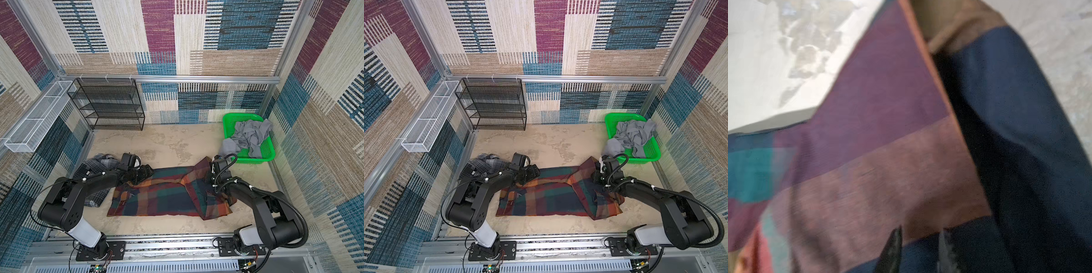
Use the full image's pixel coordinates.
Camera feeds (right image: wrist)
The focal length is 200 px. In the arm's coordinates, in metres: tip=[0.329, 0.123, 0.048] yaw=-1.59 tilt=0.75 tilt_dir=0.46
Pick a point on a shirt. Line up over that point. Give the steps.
Shirt: pixel (873, 144)
Where the gripper would land: (918, 243)
Gap right in the image ≈ -0.016 m
Gap up in the image ≈ 0.044 m
Image right, in the arm's axes = (cos(yaw), sin(yaw)) = (cos(-1.59), sin(-1.59)) = (-0.019, -1.000)
Image up, in the arm's axes = (-sin(yaw), cos(yaw)) = (1.000, -0.019)
Move = gap right × image right + gap up × image up = -0.016 × (-0.019, -1.000) + 0.044 × (1.000, -0.019) = (0.044, 0.015) m
Goal = tip + move = (0.329, 0.123) + (0.044, 0.015) = (0.373, 0.138) m
Distance to move = √(0.044² + 0.015²) = 0.046 m
Already lined up (within 0.02 m)? 0.046 ≥ 0.02, so no
